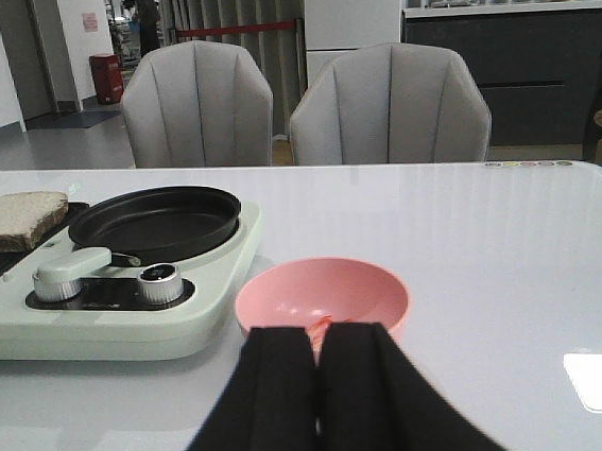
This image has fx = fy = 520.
shallower of pixel <148, 79> and pixel <292, 315> = pixel <292, 315>
pixel <211, 365> camera range (centimetres) = 42
sensor-to-pixel <219, 330> distance (centimetres) = 41
